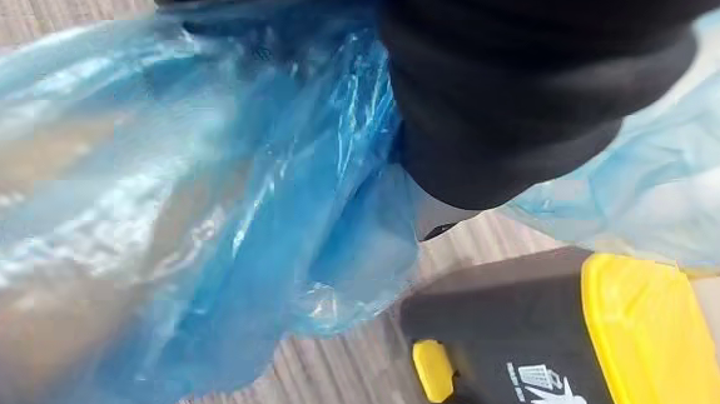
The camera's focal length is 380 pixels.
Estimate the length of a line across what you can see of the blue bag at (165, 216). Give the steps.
Physical span ≈ 9.0 cm
Opposite edges: (127, 20), (200, 394)
Apparent span = sqrt((200 - 127)^2 + (394 - 20)^2) = 381 px
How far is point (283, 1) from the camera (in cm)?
7.4
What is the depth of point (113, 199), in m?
0.075
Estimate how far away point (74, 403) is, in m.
0.076
